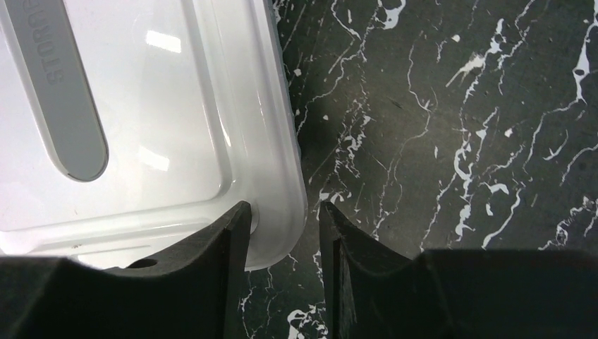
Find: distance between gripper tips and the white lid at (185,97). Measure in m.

0.077 m.

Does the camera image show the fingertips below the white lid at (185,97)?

Yes.

